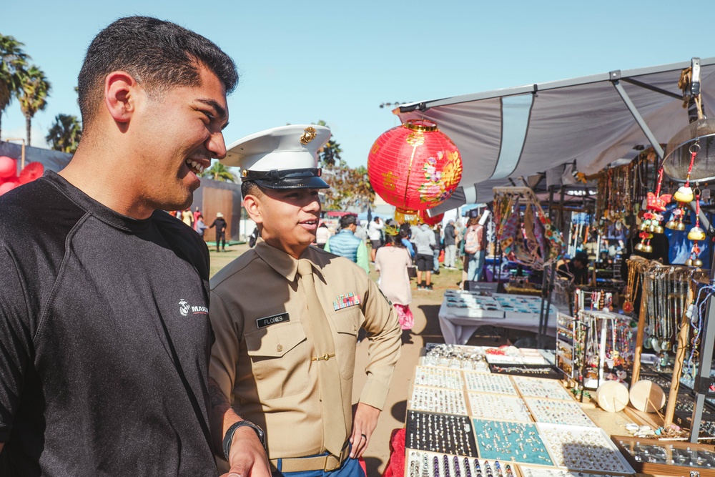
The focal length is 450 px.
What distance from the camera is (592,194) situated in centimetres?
1083

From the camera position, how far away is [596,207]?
6.09 meters

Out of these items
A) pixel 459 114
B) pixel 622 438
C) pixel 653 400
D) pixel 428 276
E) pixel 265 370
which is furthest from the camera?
pixel 428 276

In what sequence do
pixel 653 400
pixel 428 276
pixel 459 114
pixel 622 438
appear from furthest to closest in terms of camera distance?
1. pixel 428 276
2. pixel 459 114
3. pixel 653 400
4. pixel 622 438

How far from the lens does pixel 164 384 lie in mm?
1056

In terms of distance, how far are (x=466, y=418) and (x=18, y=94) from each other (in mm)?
25746

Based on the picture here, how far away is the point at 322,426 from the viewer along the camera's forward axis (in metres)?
1.85

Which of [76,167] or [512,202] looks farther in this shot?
[512,202]

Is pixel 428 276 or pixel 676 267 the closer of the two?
pixel 676 267

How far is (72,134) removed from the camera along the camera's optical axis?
30.1 m

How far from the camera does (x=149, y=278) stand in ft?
3.70

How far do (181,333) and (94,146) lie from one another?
49 centimetres

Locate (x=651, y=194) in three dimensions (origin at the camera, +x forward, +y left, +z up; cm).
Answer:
(315, -203, 30)

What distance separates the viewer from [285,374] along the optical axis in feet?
5.96

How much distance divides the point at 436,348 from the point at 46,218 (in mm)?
3556

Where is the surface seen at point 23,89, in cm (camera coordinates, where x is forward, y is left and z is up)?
(2231, 1640, 733)

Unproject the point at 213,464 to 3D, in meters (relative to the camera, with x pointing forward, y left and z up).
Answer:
(1.18, 0.37, -0.59)

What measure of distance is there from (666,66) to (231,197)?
71.7ft

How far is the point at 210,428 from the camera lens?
1315 millimetres

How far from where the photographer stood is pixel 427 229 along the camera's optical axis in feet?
42.5

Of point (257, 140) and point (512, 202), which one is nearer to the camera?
point (257, 140)

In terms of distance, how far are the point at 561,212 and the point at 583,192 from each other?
4671 mm

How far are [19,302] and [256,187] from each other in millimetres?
1256
